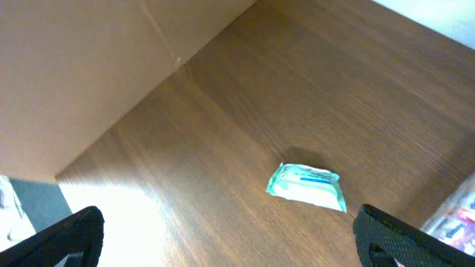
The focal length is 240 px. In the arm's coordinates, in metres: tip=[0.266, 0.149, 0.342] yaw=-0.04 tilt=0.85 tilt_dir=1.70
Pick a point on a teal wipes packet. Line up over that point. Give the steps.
Teal wipes packet: pixel (300, 182)
Spot straight below the gripper: (274, 227)
Error right in the picture ≈ 0.048 m
Error up in the picture ≈ 0.067 m
Picture right, in the arm's axes = (cos(yaw), sin(yaw)) = (cos(-0.04), sin(-0.04)) = (0.999, -0.040)
Picture up, in the arm's axes = (-sin(yaw), cos(yaw)) = (0.040, 0.999)
Move = error right × picture right + error up × picture up = 0.048 × (0.999, -0.040) + 0.067 × (0.040, 0.999) = (0.051, 0.065) m
Goal = tip + move = (0.266, 0.149) + (0.051, 0.065) = (0.317, 0.214) m
Distance to move = √(0.051² + 0.065²) = 0.083 m
Lined up before moving (within 0.02 m)? 0.083 ≥ 0.02, so no
